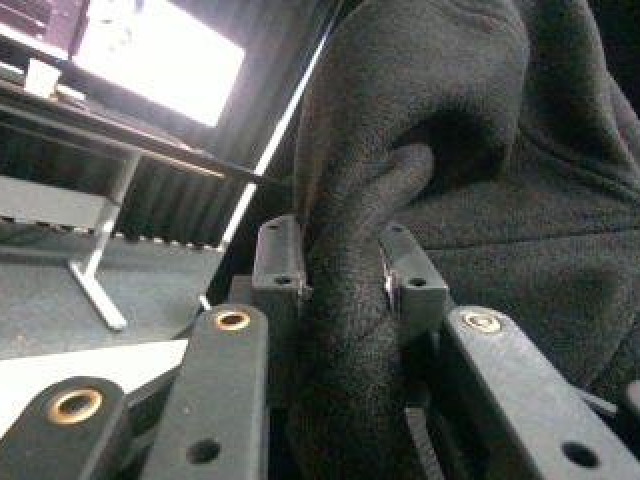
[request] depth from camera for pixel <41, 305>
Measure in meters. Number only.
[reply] 1.572
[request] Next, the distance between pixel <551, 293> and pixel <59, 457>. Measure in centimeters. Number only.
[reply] 18.0
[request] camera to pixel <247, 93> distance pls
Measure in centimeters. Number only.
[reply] 229.2
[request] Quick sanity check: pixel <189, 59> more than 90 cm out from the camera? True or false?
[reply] true
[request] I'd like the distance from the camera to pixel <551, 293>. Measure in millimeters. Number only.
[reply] 179
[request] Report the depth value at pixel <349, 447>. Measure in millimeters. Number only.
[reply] 74
